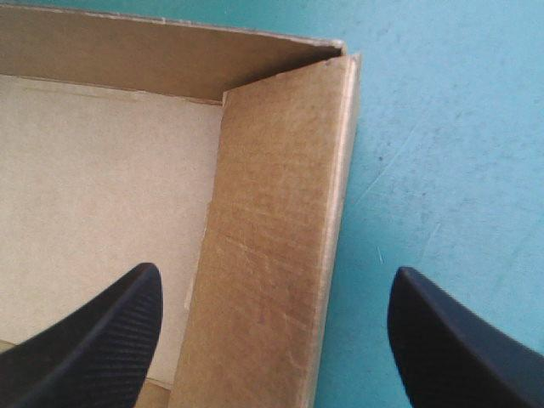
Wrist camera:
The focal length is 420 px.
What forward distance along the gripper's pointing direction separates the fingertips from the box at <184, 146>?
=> Around 0.152m forward.
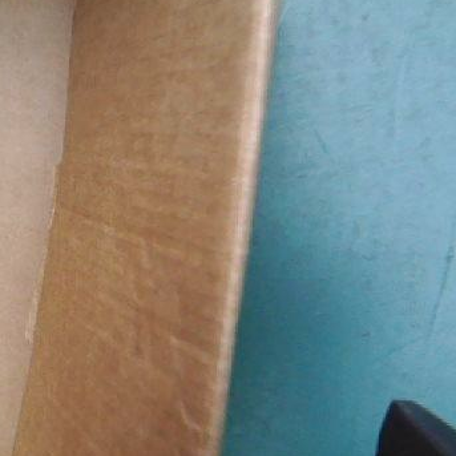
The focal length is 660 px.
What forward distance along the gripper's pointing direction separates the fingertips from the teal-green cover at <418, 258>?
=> Around 0.099m forward.
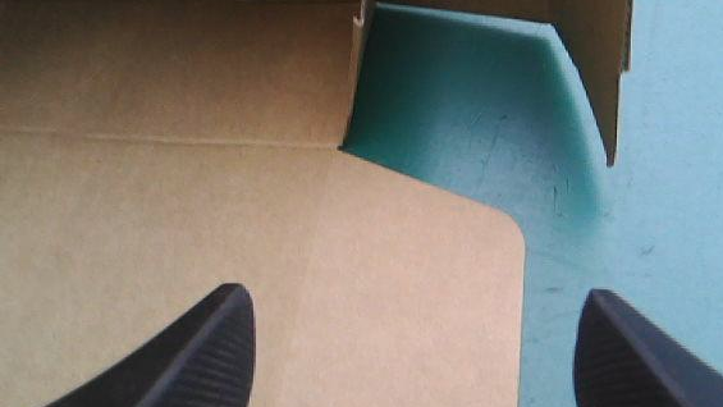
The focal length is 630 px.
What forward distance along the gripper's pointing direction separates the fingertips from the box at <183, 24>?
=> Around 0.275m forward.
